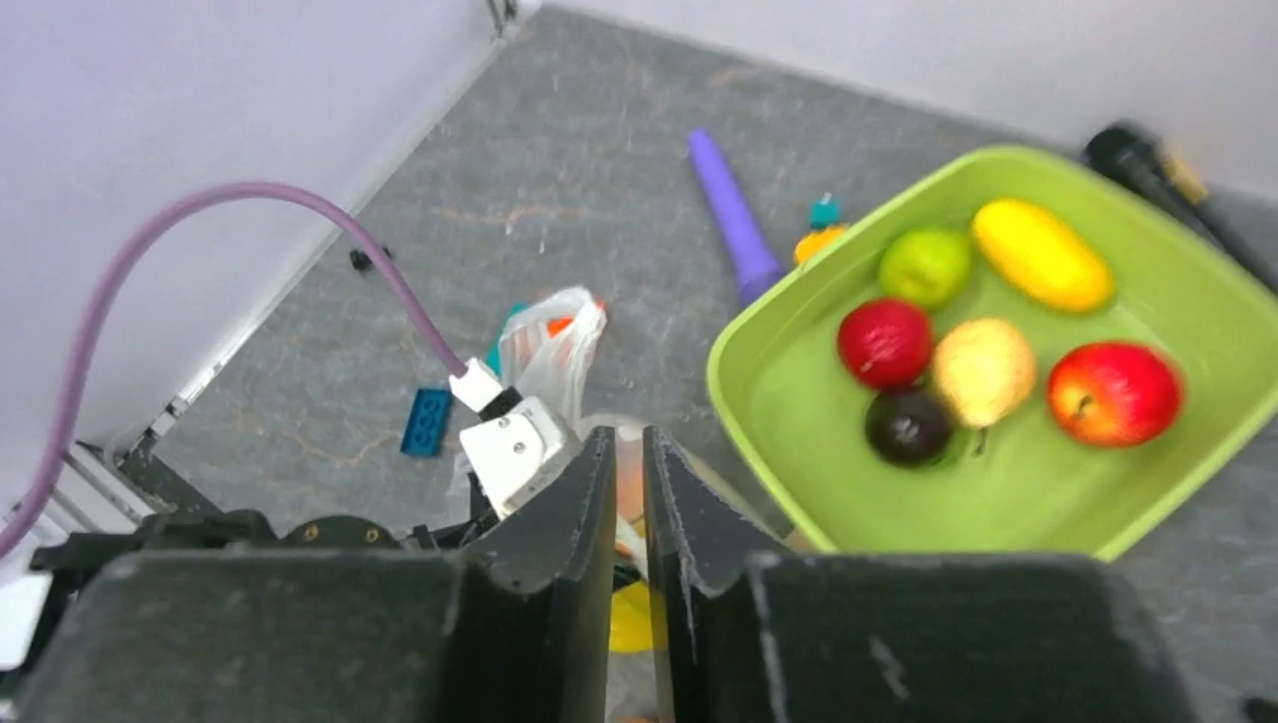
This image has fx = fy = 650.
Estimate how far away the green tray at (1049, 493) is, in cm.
44.4
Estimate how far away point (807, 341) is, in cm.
56.7
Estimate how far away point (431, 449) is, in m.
0.579
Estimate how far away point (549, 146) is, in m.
0.727
